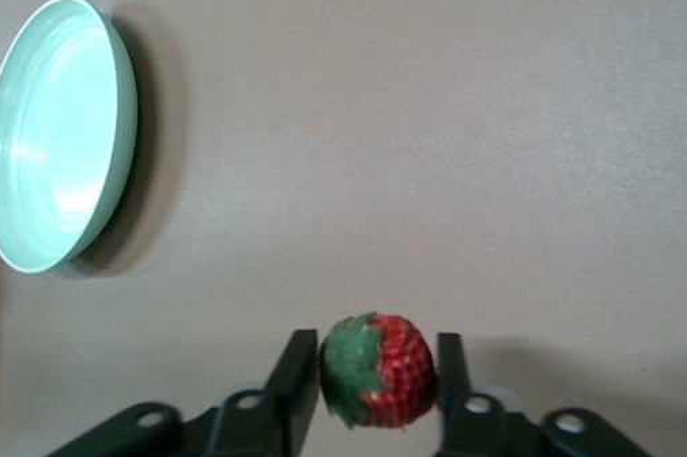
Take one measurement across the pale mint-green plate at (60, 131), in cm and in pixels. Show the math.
True span: about 19.5 cm
Opposite edges: (37, 271), (82, 0)
Span in the image = sqrt((82 - 37)^2 + (271 - 0)^2) = 275 px
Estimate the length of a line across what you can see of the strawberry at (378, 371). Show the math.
True span: about 2.9 cm
Opposite edges: (378, 314), (378, 426)
Span in the image = 426 - 314 = 112 px
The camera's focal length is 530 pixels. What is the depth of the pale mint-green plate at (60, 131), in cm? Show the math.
Depth = focal length * true span / span in the image = 530 * 19.5 / 275 = 37.6 cm
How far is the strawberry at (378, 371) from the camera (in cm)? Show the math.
Depth = focal length * true span / span in the image = 530 * 2.9 / 112 = 13.7 cm
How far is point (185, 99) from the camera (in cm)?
33.2
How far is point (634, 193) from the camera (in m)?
0.19
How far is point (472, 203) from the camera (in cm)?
22.0
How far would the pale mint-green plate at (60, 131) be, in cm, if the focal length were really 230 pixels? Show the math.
Depth = focal length * true span / span in the image = 230 * 19.5 / 275 = 16.3 cm
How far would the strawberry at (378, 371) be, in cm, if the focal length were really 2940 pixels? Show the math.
Depth = focal length * true span / span in the image = 2940 * 2.9 / 112 = 76.1 cm
